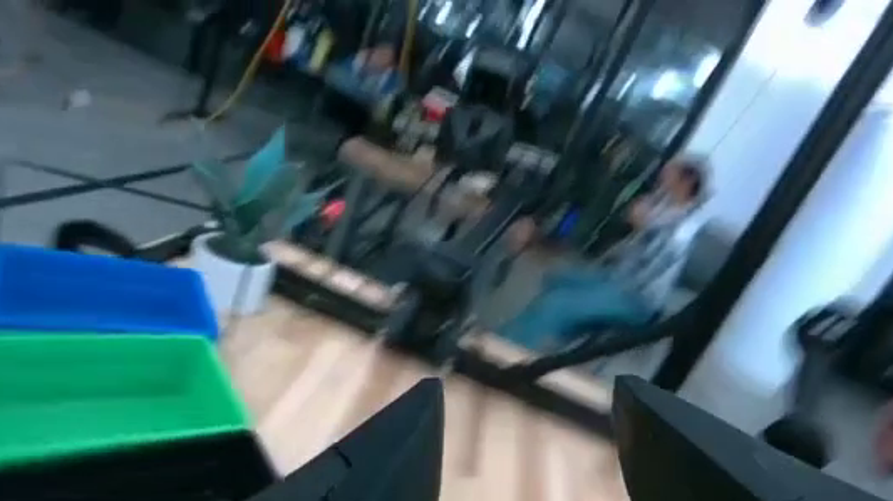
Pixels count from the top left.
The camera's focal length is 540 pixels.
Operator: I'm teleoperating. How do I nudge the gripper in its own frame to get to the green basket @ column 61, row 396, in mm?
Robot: Left: 322 millimeters, down: 144 millimeters, forward: 257 millimeters
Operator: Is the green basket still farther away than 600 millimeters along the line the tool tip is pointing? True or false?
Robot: False
